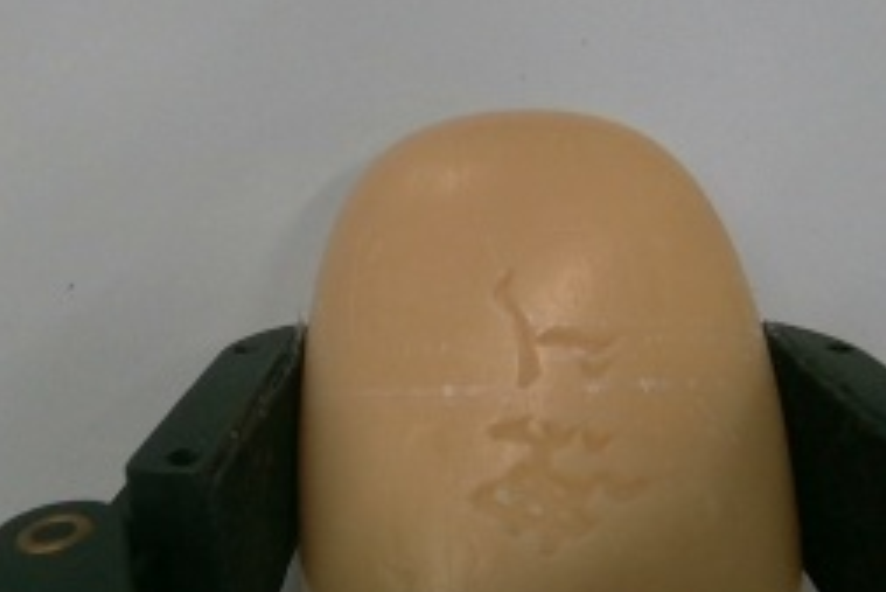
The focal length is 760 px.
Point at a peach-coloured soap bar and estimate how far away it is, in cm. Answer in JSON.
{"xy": [551, 555], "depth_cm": 7.0}
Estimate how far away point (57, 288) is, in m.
0.116
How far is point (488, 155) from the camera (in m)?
0.089
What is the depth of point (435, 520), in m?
0.071
